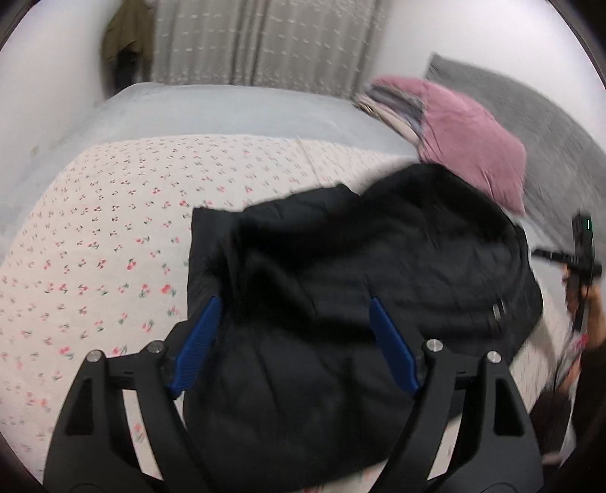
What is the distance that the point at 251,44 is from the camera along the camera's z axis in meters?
1.506

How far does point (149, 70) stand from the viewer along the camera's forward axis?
141.8 cm

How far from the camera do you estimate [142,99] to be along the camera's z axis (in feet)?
2.325

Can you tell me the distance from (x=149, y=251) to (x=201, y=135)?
358 millimetres

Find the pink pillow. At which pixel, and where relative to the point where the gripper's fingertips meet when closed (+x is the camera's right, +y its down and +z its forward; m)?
(470, 140), offset (0.591, -0.377, 0.436)

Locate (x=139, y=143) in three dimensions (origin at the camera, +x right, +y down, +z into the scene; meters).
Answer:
(-0.361, -0.231, 0.421)

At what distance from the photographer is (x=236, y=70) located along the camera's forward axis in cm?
166.2

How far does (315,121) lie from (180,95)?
61.6cm

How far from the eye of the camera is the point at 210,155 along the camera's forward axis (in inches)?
16.36

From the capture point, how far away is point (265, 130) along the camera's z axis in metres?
0.562

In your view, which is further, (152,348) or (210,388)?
(210,388)

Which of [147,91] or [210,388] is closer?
[210,388]

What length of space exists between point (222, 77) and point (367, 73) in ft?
4.733

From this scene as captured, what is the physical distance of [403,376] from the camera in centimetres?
6.7

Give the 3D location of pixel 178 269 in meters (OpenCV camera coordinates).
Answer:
(-0.130, 0.030, 0.239)

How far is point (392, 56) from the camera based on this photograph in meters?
1.554

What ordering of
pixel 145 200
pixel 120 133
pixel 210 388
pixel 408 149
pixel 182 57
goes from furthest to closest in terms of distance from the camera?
1. pixel 182 57
2. pixel 408 149
3. pixel 120 133
4. pixel 145 200
5. pixel 210 388

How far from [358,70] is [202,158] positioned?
7.494ft

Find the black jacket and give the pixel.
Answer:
(341, 288)
